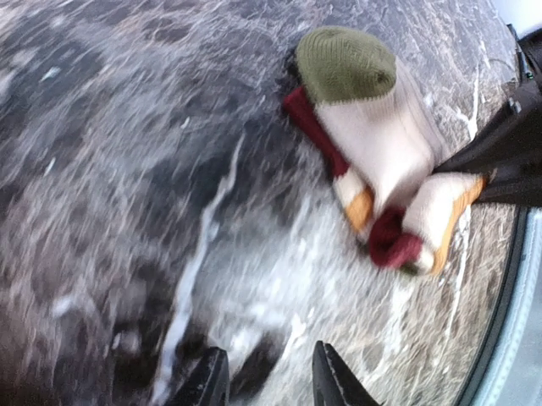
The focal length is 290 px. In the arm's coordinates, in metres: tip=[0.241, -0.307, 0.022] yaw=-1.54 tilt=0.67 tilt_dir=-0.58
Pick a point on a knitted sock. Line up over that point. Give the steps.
Knitted sock: pixel (354, 194)
Going straight down, the gripper lands at: (258, 348)
Gap right in the picture ~ 0.040 m
Gap up in the picture ~ 0.060 m
Picture right, in the arm's axes = (cos(yaw), sin(yaw)) = (cos(-1.54), sin(-1.54)) = (0.031, -1.000)
Picture up, in the arm's axes = (-sin(yaw), cos(yaw)) = (1.000, 0.031)
Move = gap right * picture right + gap up * picture up = 0.040 * (0.031, -1.000) + 0.060 * (1.000, 0.031) = (0.061, -0.038) m
Target = tip + move = (0.241, -0.307) + (0.061, -0.038) = (0.302, -0.345) m
Length of the move = sqrt(0.061**2 + (-0.038)**2) = 0.072 m
Lined up before moving (within 0.02 m)? 0.072 >= 0.02, so no
